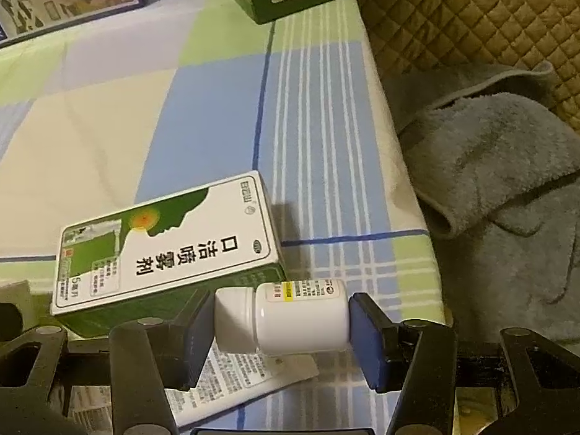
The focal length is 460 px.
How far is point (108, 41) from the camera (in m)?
0.419
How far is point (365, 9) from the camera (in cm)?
52.8
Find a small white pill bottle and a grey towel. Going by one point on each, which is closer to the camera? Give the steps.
Small white pill bottle: pixel (288, 318), depth ≈ 13.3 cm
Grey towel: pixel (505, 183), depth ≈ 47.7 cm
Comparison: 13.3 < 47.7
Closer to the camera: small white pill bottle
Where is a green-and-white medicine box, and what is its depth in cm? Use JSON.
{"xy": [136, 261], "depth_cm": 21.0}
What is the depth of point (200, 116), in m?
0.316
